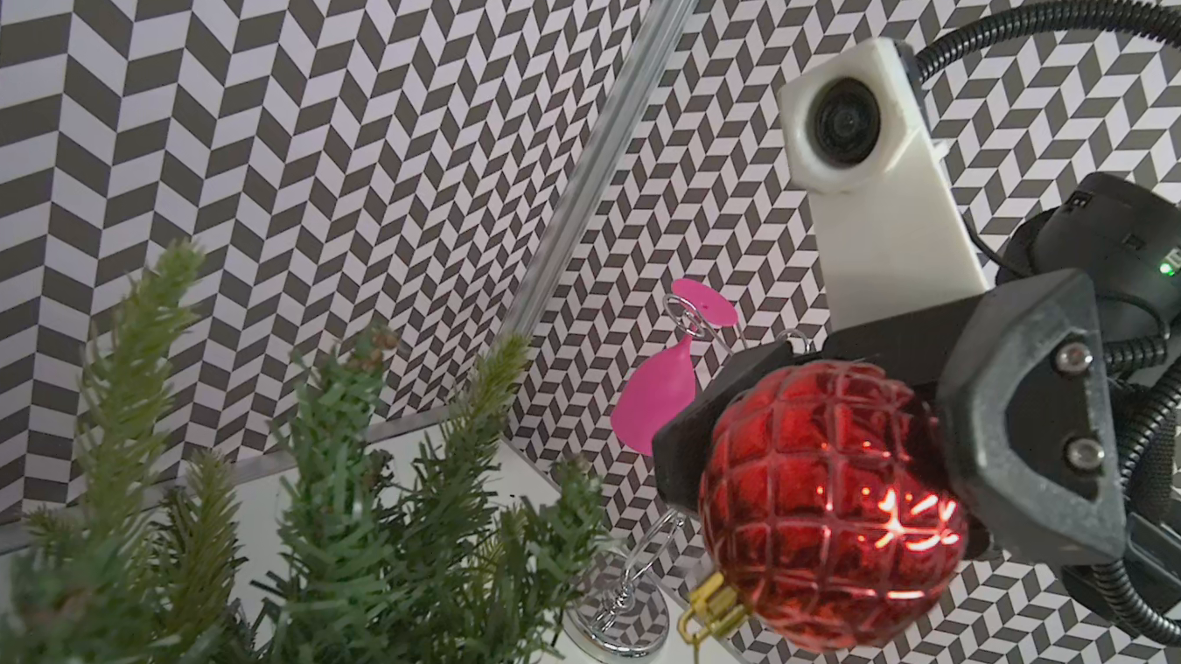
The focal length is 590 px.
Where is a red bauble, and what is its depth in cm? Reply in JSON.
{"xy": [833, 537], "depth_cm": 11.0}
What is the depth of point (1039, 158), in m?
0.575
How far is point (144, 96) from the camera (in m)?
0.335
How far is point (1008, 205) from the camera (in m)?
0.591
